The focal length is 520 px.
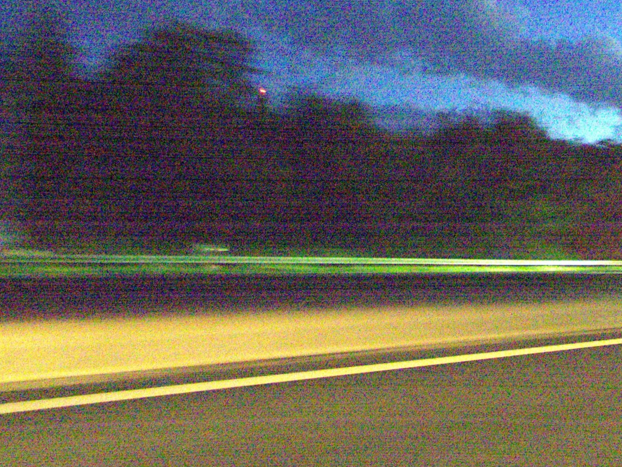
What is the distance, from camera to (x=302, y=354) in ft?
23.3

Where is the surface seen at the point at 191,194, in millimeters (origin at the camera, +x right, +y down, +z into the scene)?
(-6543, -2068, 30604)

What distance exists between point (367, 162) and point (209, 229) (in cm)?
1054

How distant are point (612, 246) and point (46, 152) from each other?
42.7 m

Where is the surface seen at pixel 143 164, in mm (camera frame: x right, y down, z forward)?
(-9197, -3698, 30933)

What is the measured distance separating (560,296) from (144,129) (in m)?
30.9

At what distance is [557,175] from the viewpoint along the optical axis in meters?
44.6

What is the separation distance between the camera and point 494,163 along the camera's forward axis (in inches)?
1556

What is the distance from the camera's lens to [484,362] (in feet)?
21.2

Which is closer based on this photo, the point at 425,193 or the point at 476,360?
the point at 476,360

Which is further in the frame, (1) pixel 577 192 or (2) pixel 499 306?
(1) pixel 577 192

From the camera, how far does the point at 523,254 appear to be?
1491 inches

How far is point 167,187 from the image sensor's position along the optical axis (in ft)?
96.2

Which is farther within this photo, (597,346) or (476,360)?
(597,346)

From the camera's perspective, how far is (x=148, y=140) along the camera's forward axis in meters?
31.3

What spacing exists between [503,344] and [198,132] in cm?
2663

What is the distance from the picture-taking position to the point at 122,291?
7.08 metres

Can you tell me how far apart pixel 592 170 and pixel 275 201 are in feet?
104

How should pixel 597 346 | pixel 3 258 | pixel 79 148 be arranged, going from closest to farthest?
pixel 597 346 < pixel 3 258 < pixel 79 148

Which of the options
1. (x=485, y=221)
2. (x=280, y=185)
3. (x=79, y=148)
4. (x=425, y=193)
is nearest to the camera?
(x=79, y=148)

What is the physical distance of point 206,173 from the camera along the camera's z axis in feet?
98.2

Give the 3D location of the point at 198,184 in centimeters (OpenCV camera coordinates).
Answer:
(-612, -261, 3039)

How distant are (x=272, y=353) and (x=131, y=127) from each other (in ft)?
87.5
